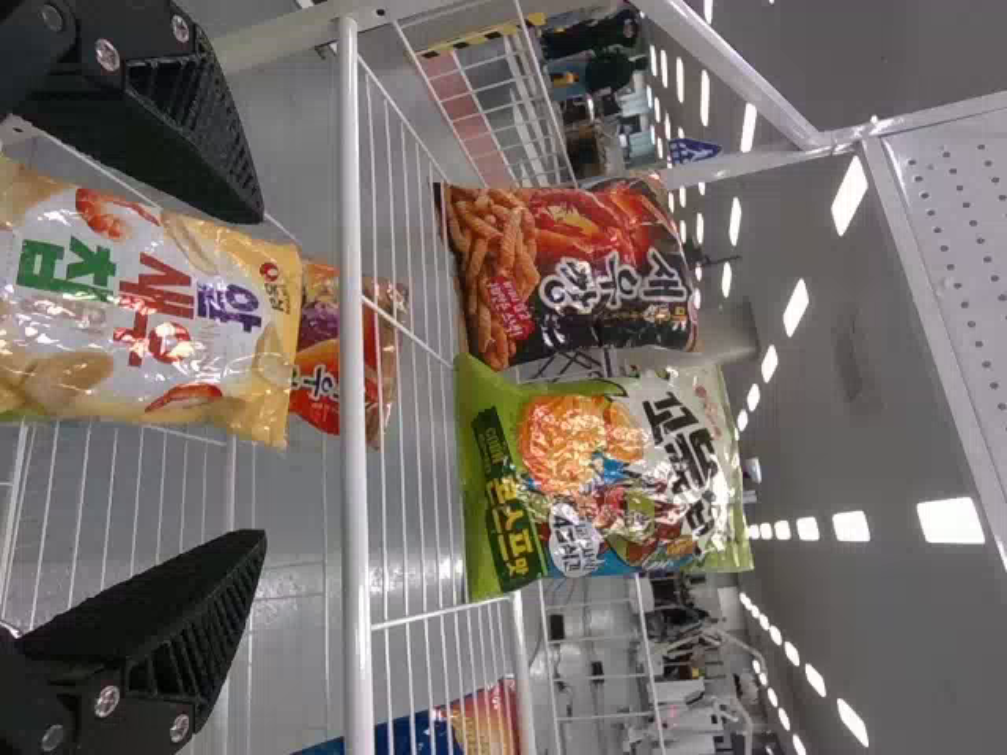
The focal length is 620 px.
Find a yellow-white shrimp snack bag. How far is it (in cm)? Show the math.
Position in the image: (143, 307)
Opposite edges: (130, 422), (155, 207)
Apparent size = √((155 − 130)² + (422 − 207)²) = 216 px
Actual size ≈ 16.1 cm
Distance = focal length × actual size / apparent size = 620 × 16.1 / 216 = 46.2 cm
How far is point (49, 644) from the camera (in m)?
0.099
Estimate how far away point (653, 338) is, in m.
0.506
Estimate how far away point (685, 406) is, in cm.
48.1
